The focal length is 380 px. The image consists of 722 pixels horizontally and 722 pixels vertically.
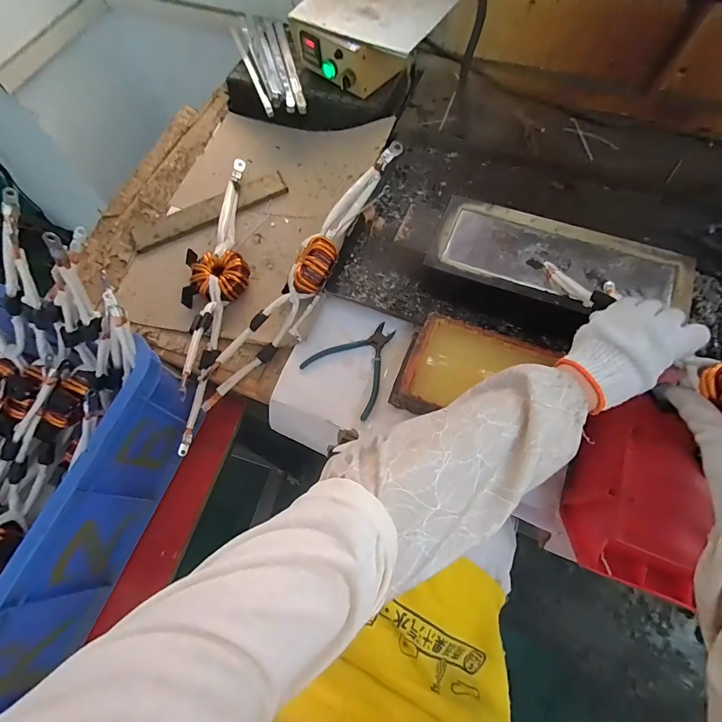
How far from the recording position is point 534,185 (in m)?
0.704

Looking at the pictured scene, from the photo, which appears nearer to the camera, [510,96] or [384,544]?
[384,544]

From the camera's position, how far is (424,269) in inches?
24.95

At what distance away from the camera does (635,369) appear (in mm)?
354

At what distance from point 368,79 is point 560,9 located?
37.2 cm

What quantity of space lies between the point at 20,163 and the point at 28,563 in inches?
53.78

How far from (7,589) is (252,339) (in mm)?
404

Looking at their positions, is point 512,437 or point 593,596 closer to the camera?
point 512,437

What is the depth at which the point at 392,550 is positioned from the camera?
238 mm

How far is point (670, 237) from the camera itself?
24.54 inches

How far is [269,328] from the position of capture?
0.648 m

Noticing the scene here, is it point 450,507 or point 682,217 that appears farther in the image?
point 682,217

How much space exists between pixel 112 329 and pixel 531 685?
1351 mm

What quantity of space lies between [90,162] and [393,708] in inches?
63.27

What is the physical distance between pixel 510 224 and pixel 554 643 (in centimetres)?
117.6

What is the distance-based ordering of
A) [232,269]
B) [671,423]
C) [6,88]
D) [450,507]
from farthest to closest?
[6,88] > [232,269] > [671,423] > [450,507]

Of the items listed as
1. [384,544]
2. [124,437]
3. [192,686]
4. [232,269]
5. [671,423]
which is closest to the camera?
[192,686]

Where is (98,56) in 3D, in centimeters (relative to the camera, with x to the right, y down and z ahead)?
(-74.9, -87.0, 109.3)

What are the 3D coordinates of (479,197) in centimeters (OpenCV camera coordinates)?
(21.6, -29.8, 69.7)

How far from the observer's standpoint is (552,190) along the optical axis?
2.294 ft

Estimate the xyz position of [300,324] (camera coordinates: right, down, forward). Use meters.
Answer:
(-0.093, -0.057, 0.594)

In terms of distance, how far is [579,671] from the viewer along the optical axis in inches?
41.71

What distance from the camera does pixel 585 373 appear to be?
354 mm
